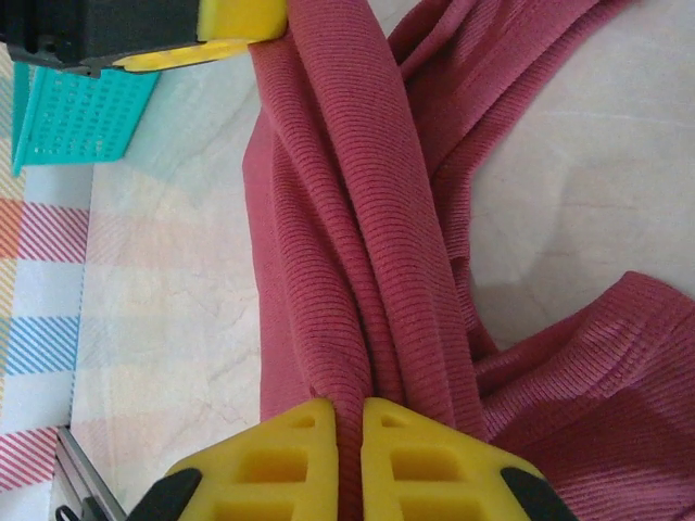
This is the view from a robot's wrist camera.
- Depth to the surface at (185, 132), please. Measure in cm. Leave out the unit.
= 38.9
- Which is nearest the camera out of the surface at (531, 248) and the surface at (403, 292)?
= surface at (403, 292)
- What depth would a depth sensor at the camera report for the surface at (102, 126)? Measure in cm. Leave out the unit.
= 45.7
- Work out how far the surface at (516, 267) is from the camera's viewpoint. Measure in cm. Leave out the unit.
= 15.5
